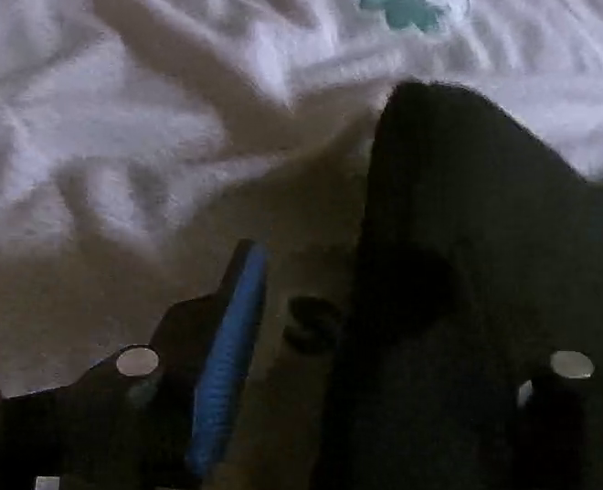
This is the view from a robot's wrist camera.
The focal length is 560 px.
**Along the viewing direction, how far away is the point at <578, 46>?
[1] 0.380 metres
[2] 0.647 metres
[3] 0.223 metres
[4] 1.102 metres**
[3] 0.223 metres

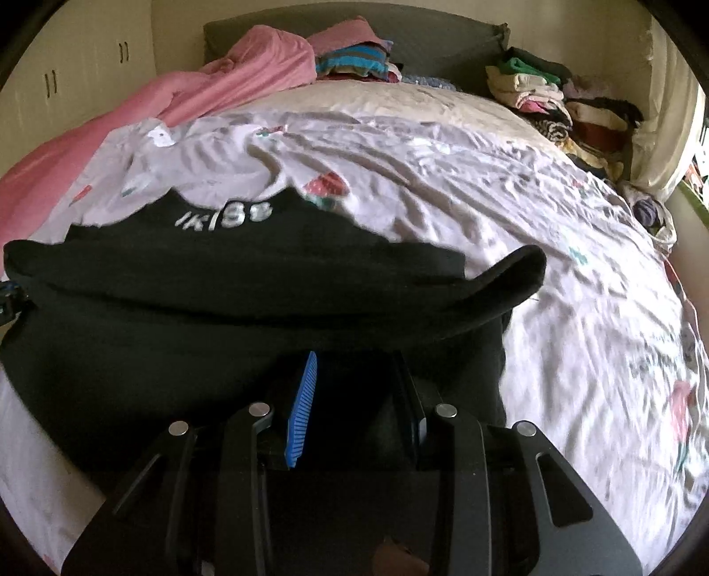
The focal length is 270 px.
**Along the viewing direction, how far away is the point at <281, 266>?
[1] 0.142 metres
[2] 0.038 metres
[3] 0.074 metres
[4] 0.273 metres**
[1] 0.142 metres

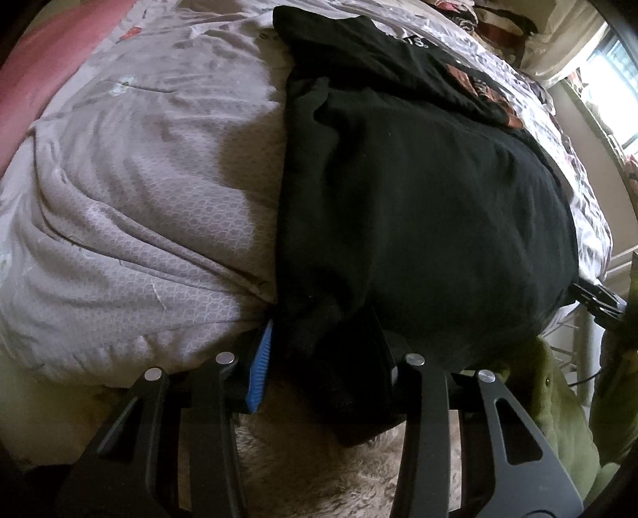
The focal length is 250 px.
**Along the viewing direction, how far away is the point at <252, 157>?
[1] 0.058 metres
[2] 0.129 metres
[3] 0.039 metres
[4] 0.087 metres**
[2] 0.129 metres

